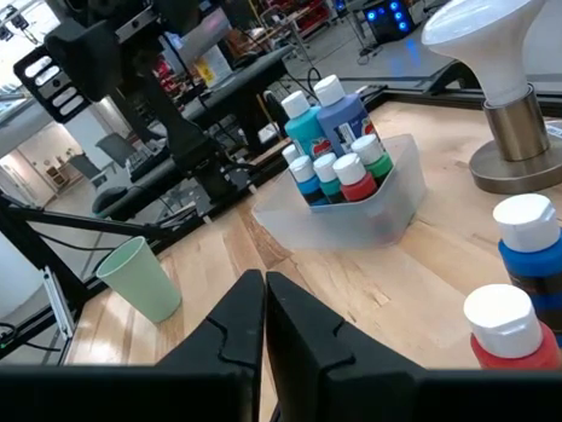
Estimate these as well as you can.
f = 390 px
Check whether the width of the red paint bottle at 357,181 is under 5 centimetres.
Yes
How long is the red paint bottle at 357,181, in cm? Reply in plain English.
Roughly 5 centimetres at its longest.
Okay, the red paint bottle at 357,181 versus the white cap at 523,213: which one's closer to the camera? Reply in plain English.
The white cap is the nearer one.
